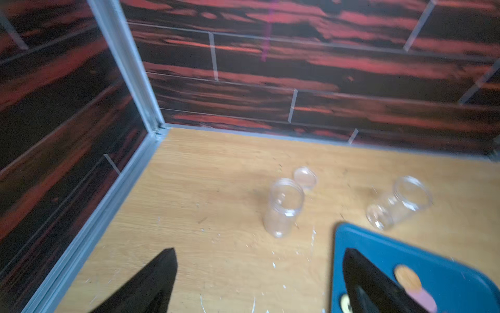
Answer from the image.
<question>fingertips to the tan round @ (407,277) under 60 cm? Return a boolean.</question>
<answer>True</answer>
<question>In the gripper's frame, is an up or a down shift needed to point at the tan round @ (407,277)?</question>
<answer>Down</answer>
